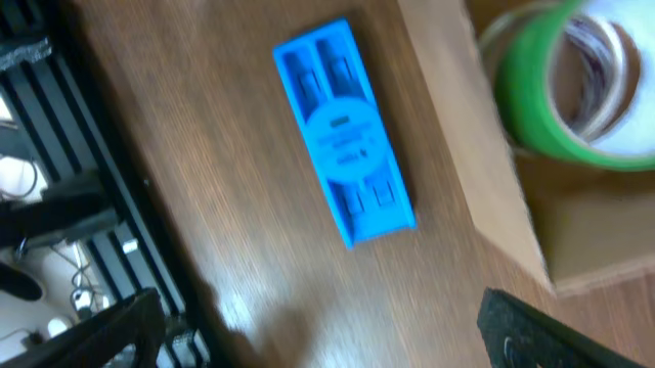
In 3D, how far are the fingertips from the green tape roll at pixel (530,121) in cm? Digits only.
14.1
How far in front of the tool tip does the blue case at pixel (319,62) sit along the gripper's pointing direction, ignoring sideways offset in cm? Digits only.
15.8
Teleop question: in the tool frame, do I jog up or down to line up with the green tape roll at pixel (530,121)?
up
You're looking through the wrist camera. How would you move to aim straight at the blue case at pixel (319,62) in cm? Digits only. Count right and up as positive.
[-0.4, 5.3]
